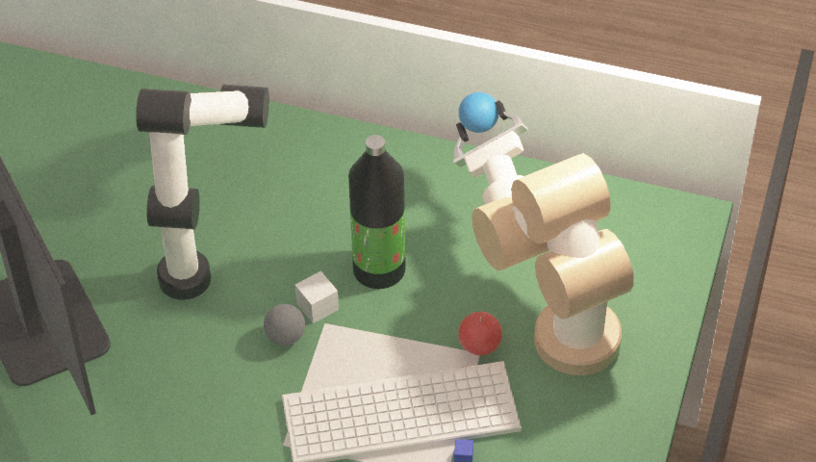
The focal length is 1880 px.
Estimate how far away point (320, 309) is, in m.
3.05
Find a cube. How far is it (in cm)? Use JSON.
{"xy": [317, 296], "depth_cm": 303.7}
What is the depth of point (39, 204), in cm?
323.6
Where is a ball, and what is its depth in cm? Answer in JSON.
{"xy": [478, 112], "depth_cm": 303.4}
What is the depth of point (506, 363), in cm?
301.1
